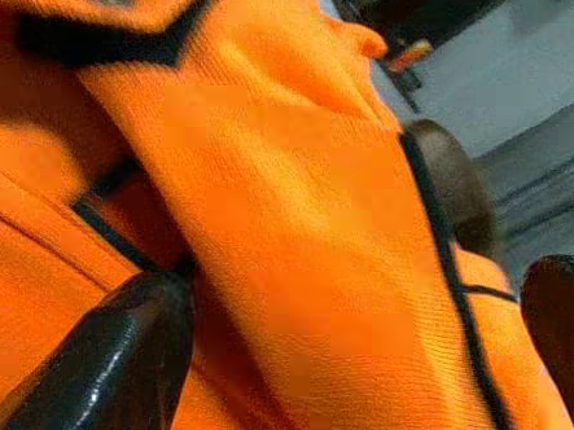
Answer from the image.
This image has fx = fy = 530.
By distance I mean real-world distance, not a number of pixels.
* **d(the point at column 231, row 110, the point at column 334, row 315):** 5.0cm
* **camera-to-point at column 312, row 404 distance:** 10.2cm
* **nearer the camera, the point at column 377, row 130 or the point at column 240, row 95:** the point at column 240, row 95
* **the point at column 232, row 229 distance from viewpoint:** 10.8cm
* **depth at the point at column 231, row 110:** 11.7cm
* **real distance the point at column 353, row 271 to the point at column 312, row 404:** 2.9cm
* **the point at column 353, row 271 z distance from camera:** 11.1cm
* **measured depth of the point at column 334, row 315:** 10.4cm
